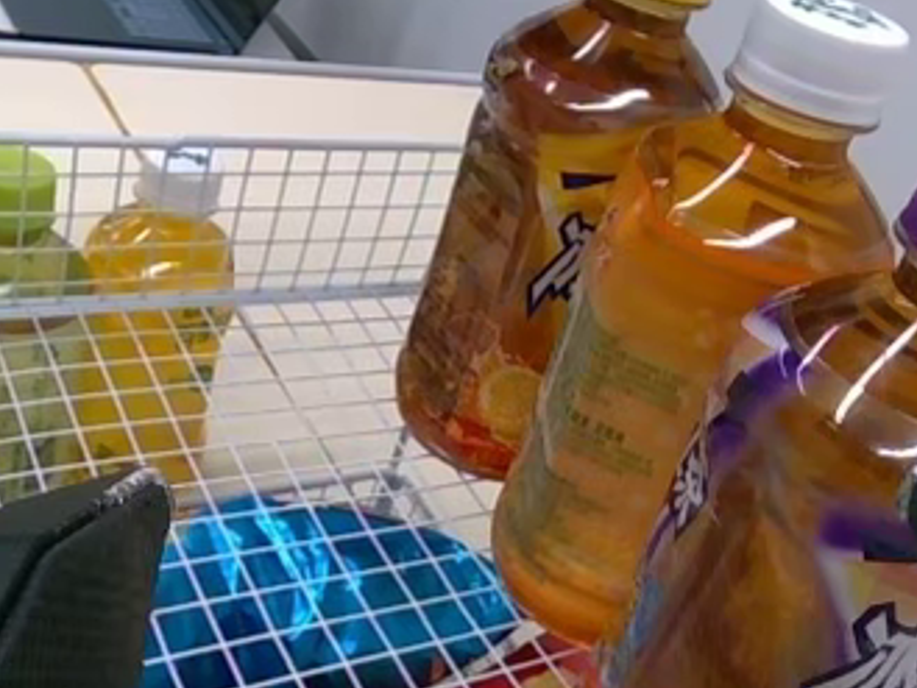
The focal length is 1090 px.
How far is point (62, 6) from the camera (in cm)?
101.5
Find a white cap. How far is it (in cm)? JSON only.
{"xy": [820, 54], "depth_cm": 19.4}
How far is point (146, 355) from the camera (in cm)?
38.2
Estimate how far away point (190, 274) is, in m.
0.385
